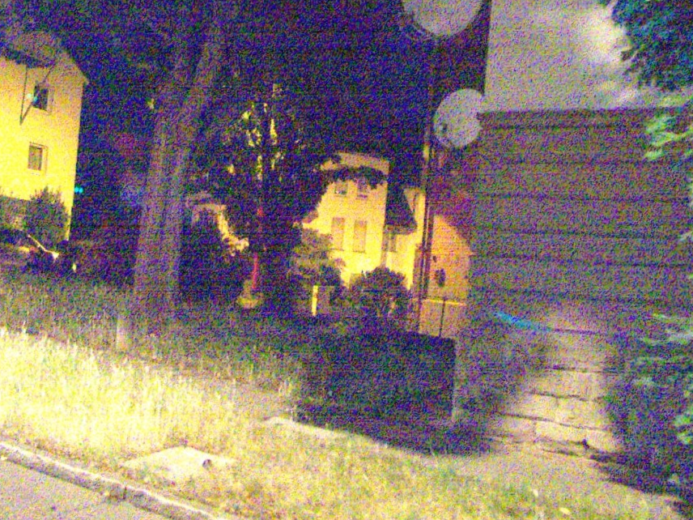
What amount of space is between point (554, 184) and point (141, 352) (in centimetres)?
534

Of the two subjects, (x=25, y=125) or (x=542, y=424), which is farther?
(x=25, y=125)

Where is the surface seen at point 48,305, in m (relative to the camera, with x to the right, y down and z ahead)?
(-5.04, 0.75, 12.95)

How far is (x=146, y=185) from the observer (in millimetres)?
12068

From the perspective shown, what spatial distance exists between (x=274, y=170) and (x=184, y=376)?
1636cm

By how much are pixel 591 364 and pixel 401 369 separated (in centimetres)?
420

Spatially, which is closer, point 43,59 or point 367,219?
point 43,59

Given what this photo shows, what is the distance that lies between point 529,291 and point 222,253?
14.2m

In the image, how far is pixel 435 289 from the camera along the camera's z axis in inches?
902

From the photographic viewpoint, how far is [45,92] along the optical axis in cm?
3772

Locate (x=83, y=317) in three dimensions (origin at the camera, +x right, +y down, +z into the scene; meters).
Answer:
(-3.81, 0.81, 11.20)

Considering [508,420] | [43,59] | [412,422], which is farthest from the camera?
[43,59]

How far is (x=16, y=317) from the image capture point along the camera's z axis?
1084 cm

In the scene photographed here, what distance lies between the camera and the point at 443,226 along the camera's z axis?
2280cm

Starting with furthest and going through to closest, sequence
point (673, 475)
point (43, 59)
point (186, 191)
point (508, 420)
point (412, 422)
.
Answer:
point (43, 59), point (186, 191), point (412, 422), point (508, 420), point (673, 475)

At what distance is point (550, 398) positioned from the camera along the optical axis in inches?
291

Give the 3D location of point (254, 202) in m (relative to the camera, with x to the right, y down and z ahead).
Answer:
(-2.81, -1.65, 23.93)

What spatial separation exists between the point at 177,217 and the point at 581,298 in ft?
21.8

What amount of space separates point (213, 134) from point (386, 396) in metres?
5.41

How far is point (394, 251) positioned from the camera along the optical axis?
44915 millimetres

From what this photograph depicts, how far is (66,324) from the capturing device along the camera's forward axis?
34.9 feet

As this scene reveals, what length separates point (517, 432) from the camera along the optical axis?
7494mm

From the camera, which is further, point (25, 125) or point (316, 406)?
point (25, 125)
